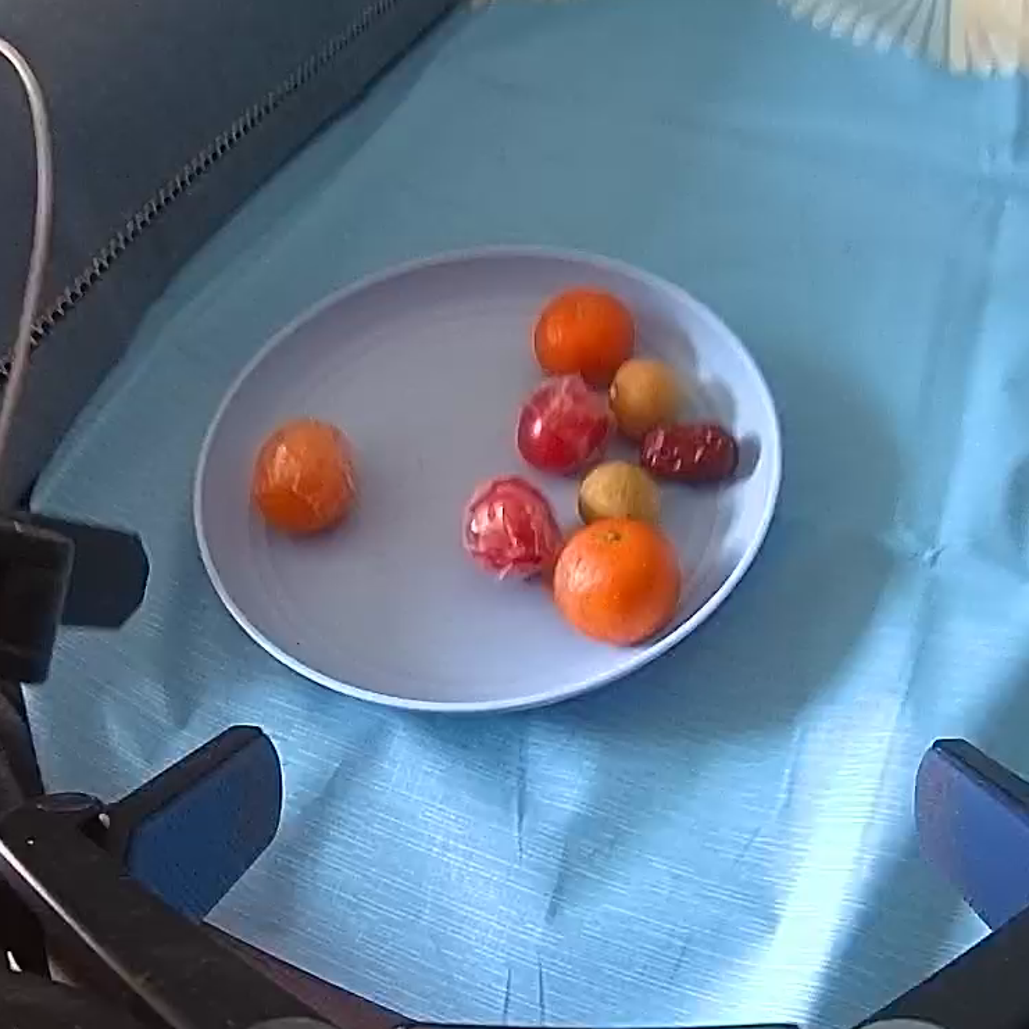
### At what distance from the camera does the small round orange fruit near (303,468) appear in m? Number only.
0.340

### At what distance from the camera does the pale blue plate appear in m? Number only.
0.393

### At what distance from the camera does the red date near (689,450) appear in m? Number only.
0.350

### Quick one: is the small round orange fruit near (303,468) under 0.049 metres wide?
yep

### Grasp planning: width of the pale blue plate in m? Number only.
0.199

